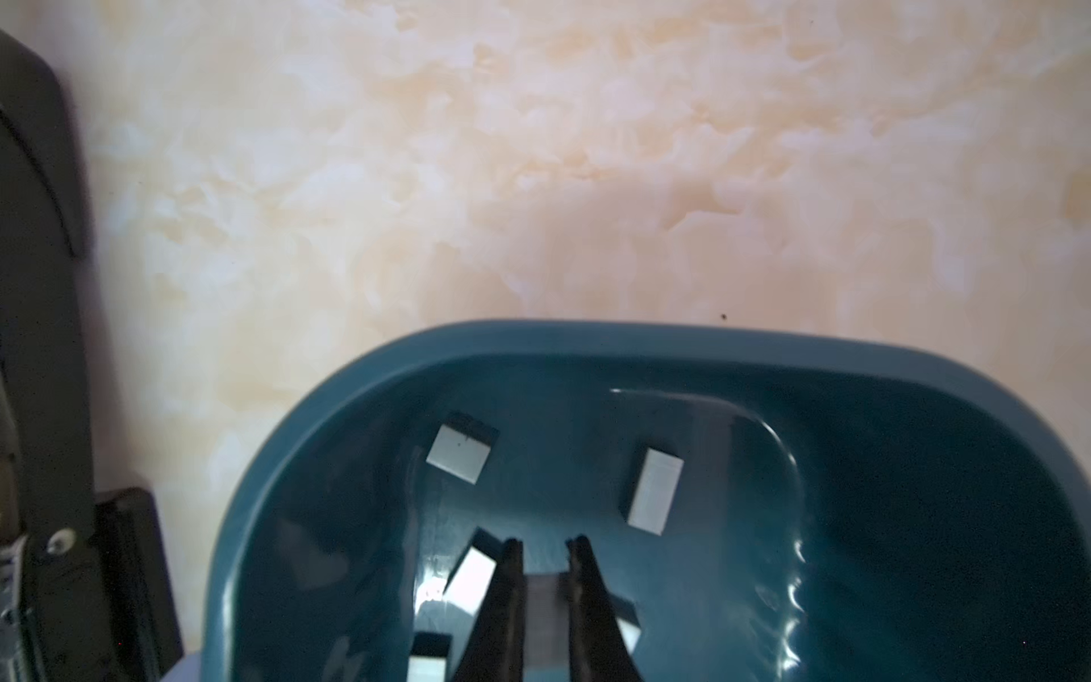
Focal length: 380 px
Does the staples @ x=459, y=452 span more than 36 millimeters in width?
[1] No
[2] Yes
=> 1
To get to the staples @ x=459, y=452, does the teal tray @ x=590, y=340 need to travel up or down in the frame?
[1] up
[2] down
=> 2
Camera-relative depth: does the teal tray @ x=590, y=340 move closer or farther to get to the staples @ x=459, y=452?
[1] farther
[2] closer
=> 1
